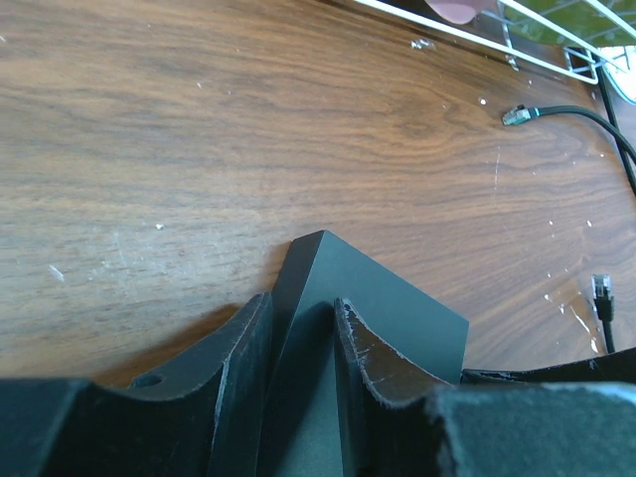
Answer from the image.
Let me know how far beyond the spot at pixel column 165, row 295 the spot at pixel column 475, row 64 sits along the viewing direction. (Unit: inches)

6.3 in

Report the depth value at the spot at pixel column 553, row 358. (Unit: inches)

11.5 in

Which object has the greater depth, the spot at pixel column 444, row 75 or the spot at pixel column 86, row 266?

the spot at pixel column 444, row 75

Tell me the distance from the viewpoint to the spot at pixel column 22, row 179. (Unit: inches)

4.8 in

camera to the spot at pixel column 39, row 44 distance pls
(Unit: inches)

5.1 in

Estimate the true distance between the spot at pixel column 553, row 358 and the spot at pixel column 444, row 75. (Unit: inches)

8.9 in

